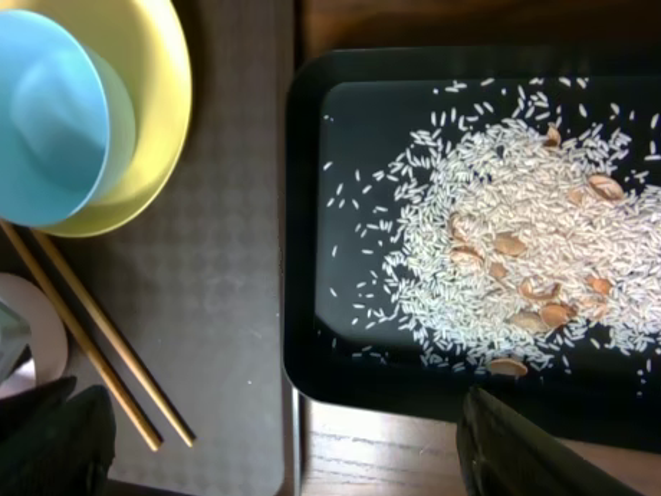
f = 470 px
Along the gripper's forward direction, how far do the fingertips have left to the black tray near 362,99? Roughly 0.199 meters.
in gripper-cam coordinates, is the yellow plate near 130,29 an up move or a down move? Needs to go up.
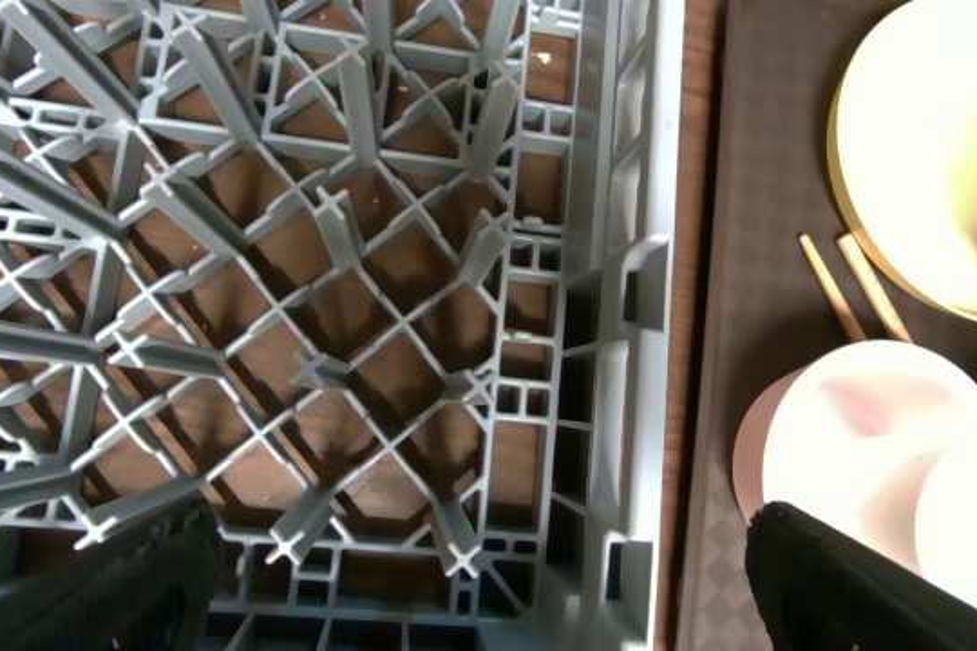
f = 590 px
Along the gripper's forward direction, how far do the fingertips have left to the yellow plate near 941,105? Roughly 0.273 meters.
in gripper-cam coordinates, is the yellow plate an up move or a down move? Needs to go up.
